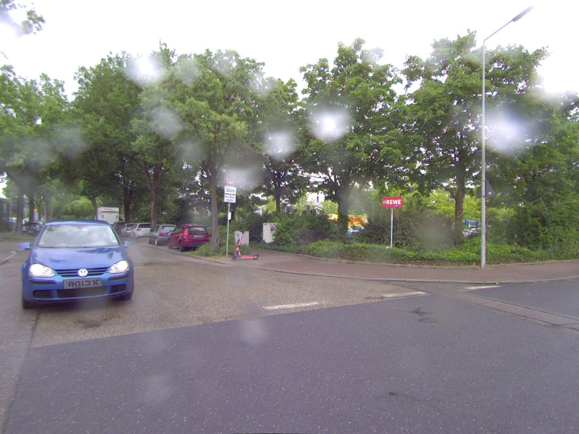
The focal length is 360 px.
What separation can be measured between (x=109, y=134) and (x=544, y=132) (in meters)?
24.3

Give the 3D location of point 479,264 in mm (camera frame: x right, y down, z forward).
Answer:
(7065, 1718, 13637)

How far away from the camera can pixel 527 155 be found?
1662cm

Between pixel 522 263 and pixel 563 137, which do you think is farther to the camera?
pixel 563 137

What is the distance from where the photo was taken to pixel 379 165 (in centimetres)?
1697

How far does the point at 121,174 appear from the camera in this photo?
3640 cm

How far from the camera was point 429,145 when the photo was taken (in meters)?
20.0

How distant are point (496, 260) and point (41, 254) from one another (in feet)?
50.3

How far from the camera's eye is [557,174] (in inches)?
732

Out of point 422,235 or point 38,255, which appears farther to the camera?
point 422,235

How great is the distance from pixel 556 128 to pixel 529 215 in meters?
3.93

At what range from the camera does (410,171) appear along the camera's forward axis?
57.3 feet

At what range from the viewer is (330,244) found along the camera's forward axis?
49.7 ft

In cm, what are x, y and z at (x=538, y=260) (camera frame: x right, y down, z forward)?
(1075, 181, 1596)

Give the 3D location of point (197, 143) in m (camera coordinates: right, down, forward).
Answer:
(-3.46, -2.66, 13.20)

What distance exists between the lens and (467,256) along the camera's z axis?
13944 mm

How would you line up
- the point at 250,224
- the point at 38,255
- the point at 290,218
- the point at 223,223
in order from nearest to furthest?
the point at 38,255 → the point at 290,218 → the point at 250,224 → the point at 223,223

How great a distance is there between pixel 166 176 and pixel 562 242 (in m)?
36.8

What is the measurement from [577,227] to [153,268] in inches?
795

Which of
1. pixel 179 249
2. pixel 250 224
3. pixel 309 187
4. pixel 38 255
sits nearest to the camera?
pixel 38 255

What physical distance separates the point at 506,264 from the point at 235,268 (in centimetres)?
1038

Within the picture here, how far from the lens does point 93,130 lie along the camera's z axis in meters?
22.4

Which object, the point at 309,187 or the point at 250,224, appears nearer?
the point at 250,224
